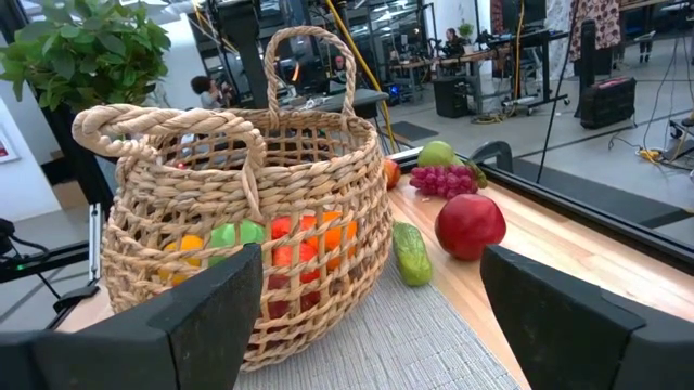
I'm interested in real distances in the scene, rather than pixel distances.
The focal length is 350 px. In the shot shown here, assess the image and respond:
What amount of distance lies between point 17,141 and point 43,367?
551.4 centimetres

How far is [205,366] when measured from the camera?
71 mm

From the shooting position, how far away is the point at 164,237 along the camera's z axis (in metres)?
0.27

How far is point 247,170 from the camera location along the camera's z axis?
223mm

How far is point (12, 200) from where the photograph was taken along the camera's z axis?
13.491ft

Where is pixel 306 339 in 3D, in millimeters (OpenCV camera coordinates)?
(-33, 117, 286)

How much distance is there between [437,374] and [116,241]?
28.7 cm

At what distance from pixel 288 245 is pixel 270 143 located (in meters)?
0.27

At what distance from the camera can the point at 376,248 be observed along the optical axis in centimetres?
28.7

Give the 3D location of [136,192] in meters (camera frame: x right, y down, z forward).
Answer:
(-0.164, -0.004, 0.272)

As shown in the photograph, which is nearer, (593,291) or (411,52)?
(593,291)

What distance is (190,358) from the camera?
6.5 centimetres

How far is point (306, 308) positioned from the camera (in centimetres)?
26.9

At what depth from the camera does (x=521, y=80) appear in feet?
15.26

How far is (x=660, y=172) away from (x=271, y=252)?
9.896ft

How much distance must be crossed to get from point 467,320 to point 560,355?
285 millimetres

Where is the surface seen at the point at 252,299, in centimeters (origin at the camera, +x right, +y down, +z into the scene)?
(-2.5, 2.8, 9.4)

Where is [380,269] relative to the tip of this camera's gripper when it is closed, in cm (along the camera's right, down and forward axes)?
(1.8, 4.3, 18.8)

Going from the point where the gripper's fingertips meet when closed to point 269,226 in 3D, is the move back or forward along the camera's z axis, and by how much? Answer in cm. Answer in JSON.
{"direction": "forward", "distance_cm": 12.9}

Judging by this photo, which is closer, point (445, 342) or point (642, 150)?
point (445, 342)

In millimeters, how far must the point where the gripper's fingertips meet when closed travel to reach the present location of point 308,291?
160

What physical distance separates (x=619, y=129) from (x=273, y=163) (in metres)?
3.92

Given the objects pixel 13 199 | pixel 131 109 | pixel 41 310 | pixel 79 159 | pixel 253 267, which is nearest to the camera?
pixel 253 267

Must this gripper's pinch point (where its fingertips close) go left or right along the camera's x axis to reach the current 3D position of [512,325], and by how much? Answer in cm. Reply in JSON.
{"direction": "right", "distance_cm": 3.2}

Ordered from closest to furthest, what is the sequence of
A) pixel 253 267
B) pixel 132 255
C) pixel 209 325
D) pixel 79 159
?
pixel 209 325, pixel 253 267, pixel 132 255, pixel 79 159

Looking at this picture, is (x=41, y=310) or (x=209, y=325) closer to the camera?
(x=209, y=325)

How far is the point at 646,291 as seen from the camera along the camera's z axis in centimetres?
32.3
